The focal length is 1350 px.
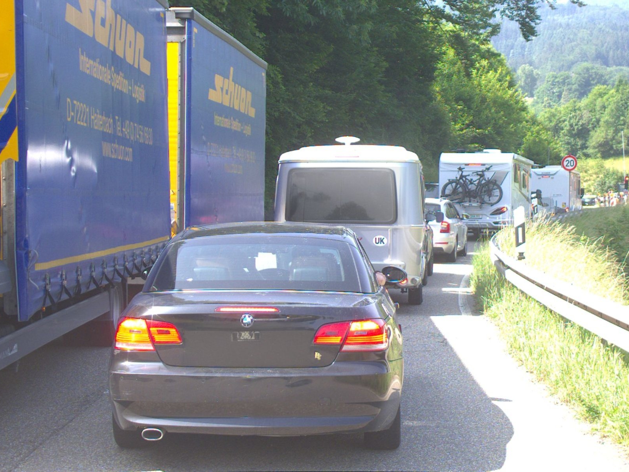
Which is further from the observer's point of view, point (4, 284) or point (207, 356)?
point (4, 284)

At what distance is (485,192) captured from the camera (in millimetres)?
40810

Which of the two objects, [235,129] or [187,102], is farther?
[235,129]

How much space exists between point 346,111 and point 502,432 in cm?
4223

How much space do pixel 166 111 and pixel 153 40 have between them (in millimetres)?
1143

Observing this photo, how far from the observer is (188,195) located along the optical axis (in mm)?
18278

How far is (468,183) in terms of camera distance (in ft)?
134

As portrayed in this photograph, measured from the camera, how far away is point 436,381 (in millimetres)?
11335

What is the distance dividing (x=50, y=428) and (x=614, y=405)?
3775mm

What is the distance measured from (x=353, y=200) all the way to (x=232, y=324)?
33.3 feet

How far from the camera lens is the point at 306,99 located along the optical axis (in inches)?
1803

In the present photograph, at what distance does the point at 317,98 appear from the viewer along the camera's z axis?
1800 inches

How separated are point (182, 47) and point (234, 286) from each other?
11.1 m

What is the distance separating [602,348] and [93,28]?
502 cm

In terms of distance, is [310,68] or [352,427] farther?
[310,68]

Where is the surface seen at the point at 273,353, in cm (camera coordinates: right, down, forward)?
(-23, 64, 743)

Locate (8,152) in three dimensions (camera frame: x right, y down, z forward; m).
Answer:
(-1.80, -0.49, 7.92)

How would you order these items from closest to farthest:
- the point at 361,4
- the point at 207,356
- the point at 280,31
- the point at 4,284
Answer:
the point at 207,356
the point at 4,284
the point at 361,4
the point at 280,31

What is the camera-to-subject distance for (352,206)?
1735cm

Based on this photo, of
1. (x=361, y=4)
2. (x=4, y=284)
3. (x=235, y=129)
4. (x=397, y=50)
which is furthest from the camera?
(x=397, y=50)

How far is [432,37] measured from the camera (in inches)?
2401

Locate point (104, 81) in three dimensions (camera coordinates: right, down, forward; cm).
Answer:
(-185, -136, 1192)

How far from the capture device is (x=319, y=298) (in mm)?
7703
